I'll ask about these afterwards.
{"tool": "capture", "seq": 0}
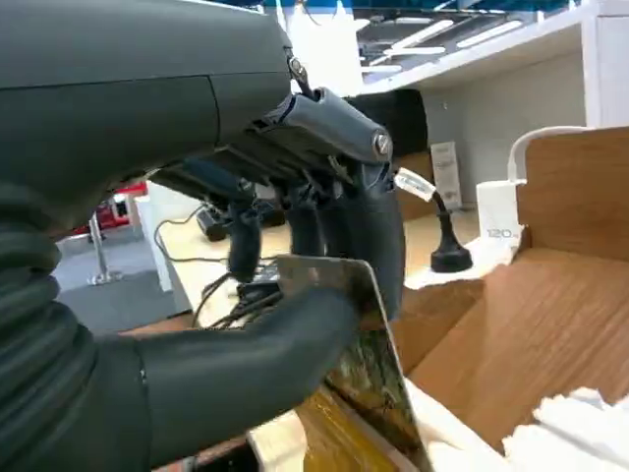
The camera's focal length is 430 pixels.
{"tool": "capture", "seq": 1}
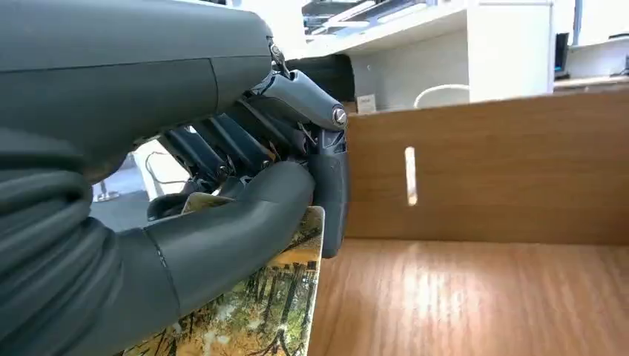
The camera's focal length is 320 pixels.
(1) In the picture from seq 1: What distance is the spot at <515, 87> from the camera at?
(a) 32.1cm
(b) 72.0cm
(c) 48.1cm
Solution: (c) 48.1cm
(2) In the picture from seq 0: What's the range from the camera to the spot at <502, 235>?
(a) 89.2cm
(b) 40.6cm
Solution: (b) 40.6cm
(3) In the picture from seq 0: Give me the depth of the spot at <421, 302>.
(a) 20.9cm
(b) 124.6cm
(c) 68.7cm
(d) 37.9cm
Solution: (a) 20.9cm
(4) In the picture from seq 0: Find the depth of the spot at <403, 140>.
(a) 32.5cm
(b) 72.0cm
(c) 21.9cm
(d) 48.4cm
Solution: (b) 72.0cm
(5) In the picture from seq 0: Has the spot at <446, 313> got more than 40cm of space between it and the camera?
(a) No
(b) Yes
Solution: (a) No
